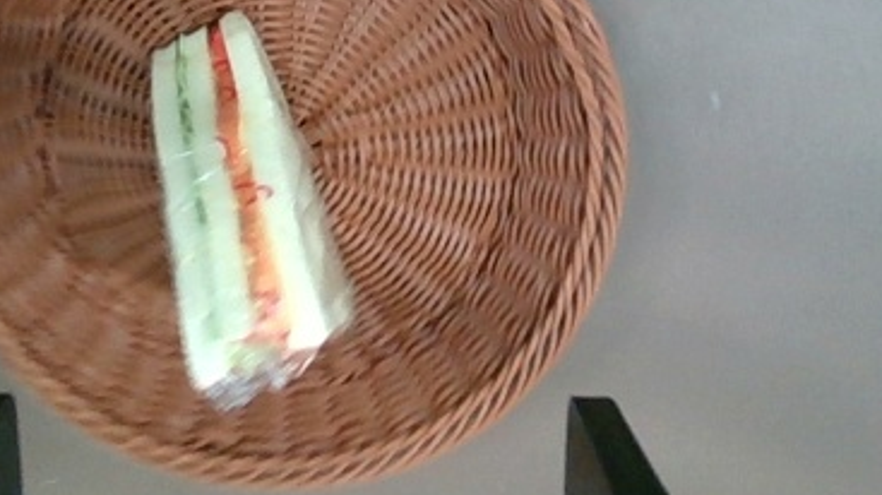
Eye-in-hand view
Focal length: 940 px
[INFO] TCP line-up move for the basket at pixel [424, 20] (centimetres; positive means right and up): (4, 5)
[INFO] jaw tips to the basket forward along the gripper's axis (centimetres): 25
